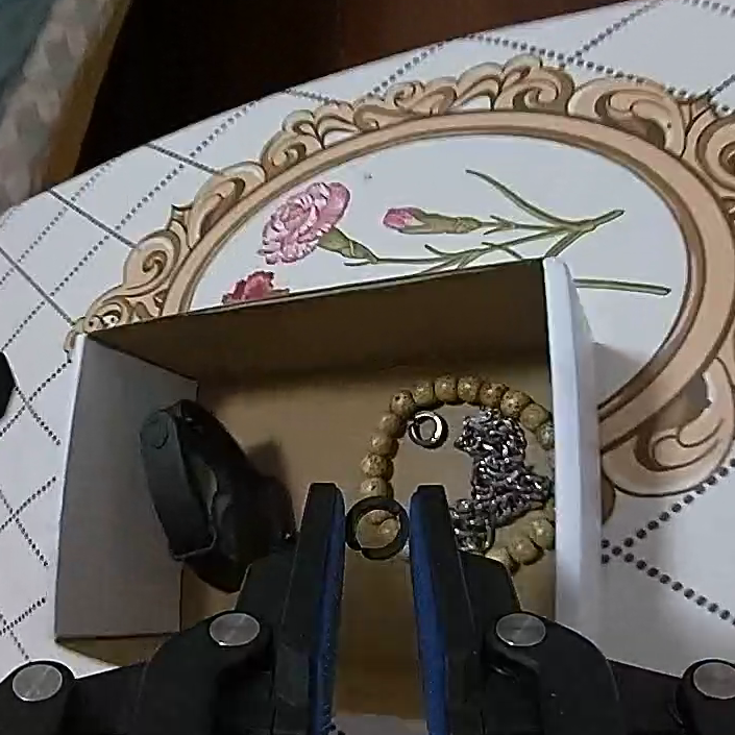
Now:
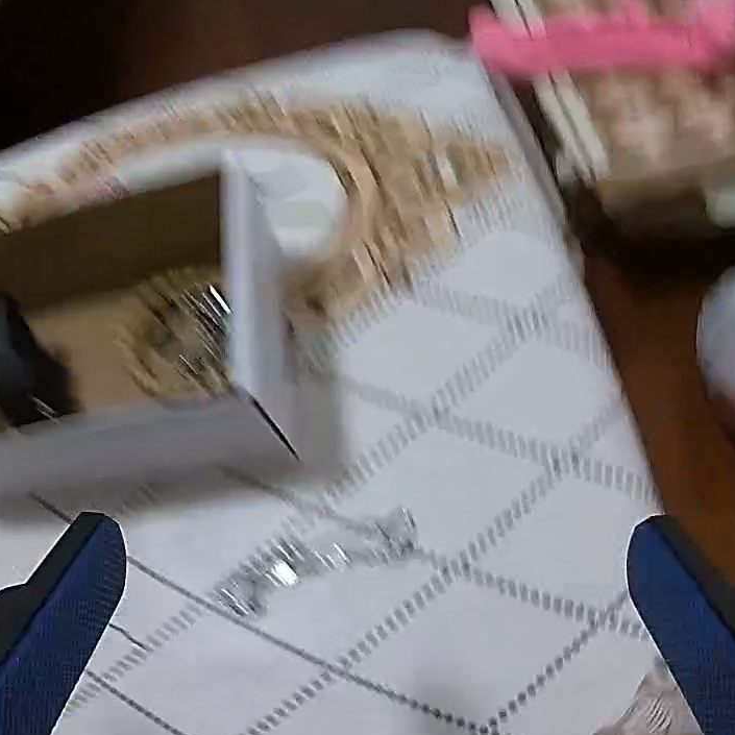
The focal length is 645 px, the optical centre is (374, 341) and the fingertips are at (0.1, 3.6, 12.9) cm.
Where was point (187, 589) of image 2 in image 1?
out of view
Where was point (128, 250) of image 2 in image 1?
[380, 340]
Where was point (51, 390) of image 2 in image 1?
[259, 525]
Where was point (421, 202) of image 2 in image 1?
out of view
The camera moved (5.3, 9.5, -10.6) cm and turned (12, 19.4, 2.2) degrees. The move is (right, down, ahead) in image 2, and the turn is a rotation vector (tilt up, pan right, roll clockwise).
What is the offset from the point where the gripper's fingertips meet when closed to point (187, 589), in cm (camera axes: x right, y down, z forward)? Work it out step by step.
Same point in image 1: out of view, so can't triangulate
Depth ≈ 25.4 cm
Right of the camera ≈ -8.1 cm
Down from the camera ≈ 10.7 cm
Offset = (right, down, depth) − fingertips = (-8.1, 10.7, 25.4) − (0.1, 3.6, 12.9) = (-8.2, 7.1, 12.5) cm
Between the fingers? no
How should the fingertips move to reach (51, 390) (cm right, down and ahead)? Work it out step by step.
Same point in image 1: (259, 525)
Lens distortion: large, but it mostly cancels out here
Without the rotation = (259, 525) rotated by (-12, -19.4, -2.2) degrees = (-5, 733)
Parallax in y = 733 − 390 = 343 px
Pixels from centre = 733 − 341 = 392 px
Depth = (focal length × move down − pixels from centre × move ahead) ÷ parallax = (645 × 9.5 − 392 × (-10.6)) ÷ 343 = (6127.5 − (-4155.2)) ÷ 343 = 10282.7 ÷ 343 = 30.0 cm
Right of the camera ≈ -16.6 cm
Down from the camera ≈ 2.5 cm
Offset = (right, down, depth) − fingertips = (-16.6, 2.5, 30.0) − (0.1, 3.6, 12.9) = (-16.7, -1.1, 17.1) cm
Between the fingers? no
